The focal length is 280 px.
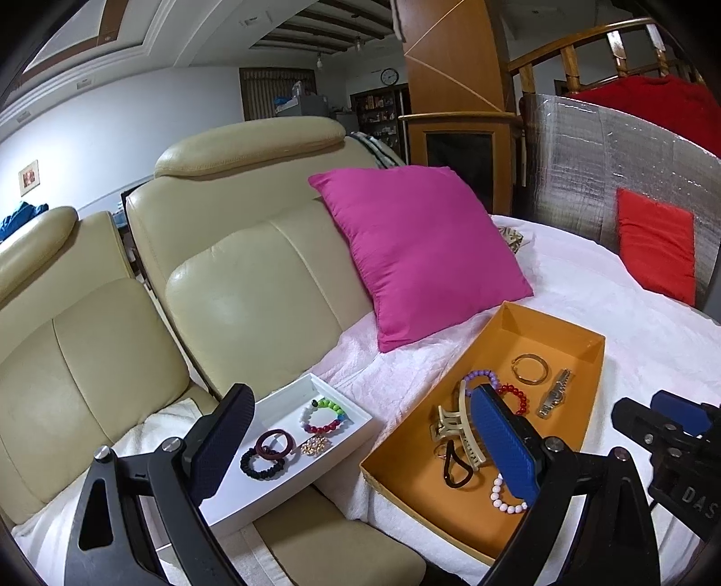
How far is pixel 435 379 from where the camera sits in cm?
39.6

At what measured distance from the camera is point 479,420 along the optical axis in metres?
0.098

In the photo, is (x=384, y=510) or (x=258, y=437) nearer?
(x=384, y=510)

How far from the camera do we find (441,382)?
32.6cm

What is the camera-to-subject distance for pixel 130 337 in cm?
39.9

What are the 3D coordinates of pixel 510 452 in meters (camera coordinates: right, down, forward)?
(0.048, 0.046, 0.071)

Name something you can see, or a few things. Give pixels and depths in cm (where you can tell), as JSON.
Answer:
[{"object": "cream leather sofa", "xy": [252, 279], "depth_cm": 43.3}, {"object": "white tray", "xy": [288, 397], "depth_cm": 38.8}, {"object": "multi-coloured bead bracelet", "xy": [325, 427]}]

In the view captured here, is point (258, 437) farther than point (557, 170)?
No

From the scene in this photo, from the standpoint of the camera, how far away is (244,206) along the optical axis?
0.502m

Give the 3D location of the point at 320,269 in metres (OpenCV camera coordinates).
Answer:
(-0.070, -0.071, 0.486)

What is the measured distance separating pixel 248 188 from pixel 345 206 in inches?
8.84

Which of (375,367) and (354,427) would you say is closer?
(354,427)

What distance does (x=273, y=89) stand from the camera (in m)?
3.330

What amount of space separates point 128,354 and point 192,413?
175mm

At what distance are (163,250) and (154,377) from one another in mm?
241

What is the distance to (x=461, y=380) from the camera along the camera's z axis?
1.147ft

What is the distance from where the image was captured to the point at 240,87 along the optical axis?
2918mm

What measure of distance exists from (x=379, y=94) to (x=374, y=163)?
187.06 inches
